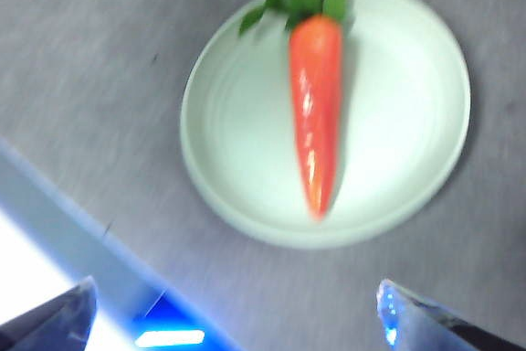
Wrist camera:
Where should a highlight box go to cover the plate at pixel (405, 111), left or right?
Answer: Right
Where, right or left, would the plate at pixel (405, 111) be in a top-bottom flipped copy of the picture?
Answer: Right
